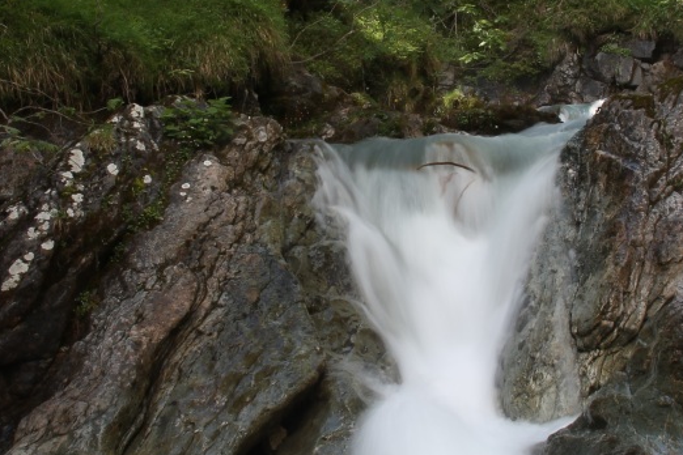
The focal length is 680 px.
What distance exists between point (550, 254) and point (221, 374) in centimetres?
395

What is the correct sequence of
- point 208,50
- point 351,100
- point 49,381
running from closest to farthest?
1. point 49,381
2. point 208,50
3. point 351,100

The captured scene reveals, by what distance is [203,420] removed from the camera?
20.5 feet

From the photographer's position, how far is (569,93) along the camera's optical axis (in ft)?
62.6

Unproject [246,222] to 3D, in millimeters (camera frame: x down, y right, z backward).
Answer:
(-72, -1038, -7543)

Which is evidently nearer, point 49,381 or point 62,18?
point 49,381

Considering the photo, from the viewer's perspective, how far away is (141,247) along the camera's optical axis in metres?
6.93

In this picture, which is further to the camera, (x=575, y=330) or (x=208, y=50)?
(x=208, y=50)

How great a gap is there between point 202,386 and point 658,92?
5953mm

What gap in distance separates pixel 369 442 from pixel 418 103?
29.9ft

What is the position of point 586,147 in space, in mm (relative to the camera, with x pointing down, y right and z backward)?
(-973, 2935, -7926)

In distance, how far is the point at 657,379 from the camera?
5273 mm

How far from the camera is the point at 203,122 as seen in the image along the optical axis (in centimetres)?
780

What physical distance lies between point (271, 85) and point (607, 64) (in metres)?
12.7

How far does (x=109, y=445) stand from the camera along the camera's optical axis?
19.7ft

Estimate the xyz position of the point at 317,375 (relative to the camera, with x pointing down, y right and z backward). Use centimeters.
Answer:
(141, -22, -674)

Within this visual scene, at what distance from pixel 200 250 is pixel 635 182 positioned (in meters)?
4.69

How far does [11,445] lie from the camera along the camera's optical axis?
236 inches

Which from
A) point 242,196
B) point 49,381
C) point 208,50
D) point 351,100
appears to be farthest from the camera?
point 351,100

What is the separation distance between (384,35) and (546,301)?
25.4ft

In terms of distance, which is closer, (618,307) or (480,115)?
(618,307)

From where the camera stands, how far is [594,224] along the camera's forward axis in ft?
24.5

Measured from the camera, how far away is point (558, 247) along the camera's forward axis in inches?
308
